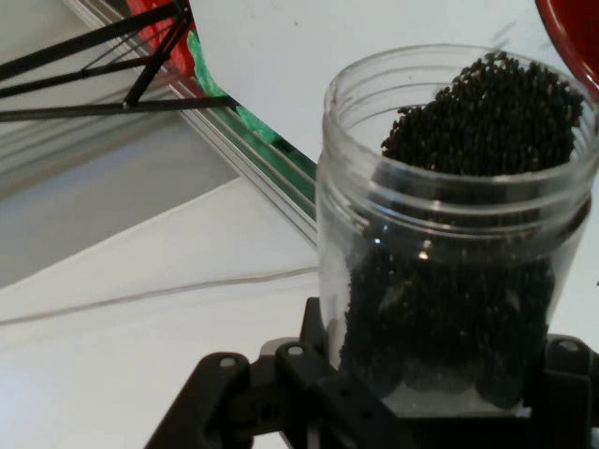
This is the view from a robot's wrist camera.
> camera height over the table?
About 0.256 meters
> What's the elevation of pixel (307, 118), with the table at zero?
About 0.000 meters
